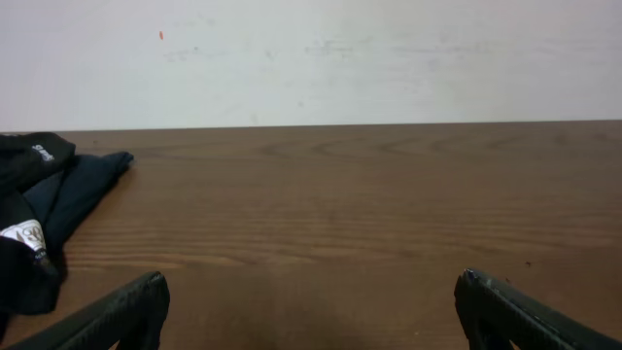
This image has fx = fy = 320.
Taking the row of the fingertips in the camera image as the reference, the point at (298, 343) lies below it.
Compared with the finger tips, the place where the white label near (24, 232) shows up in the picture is higher.
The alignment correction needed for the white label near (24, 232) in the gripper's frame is 28 centimetres to the left and 11 centimetres down.
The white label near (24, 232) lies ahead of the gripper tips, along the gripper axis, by 17 centimetres.
